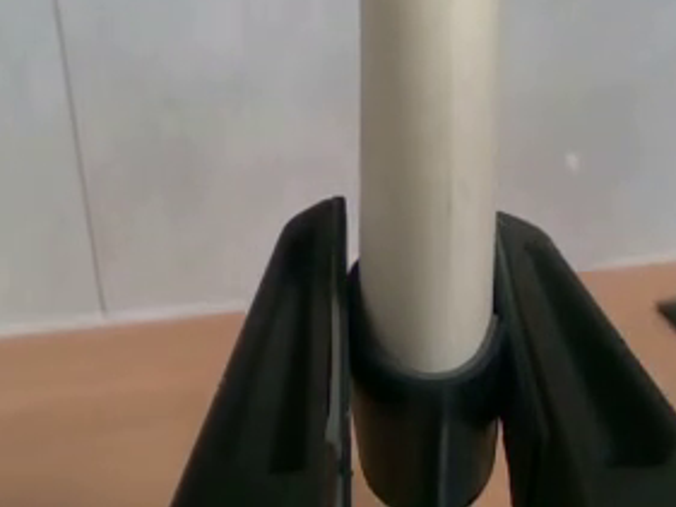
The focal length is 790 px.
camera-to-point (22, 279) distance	69.0 cm.
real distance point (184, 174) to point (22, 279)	17.0 cm.
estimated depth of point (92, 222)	67.6 cm.
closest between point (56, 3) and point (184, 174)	Point (56, 3).
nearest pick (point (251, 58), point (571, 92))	Point (251, 58).
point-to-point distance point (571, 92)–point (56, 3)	44.7 cm.
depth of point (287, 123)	67.1 cm.
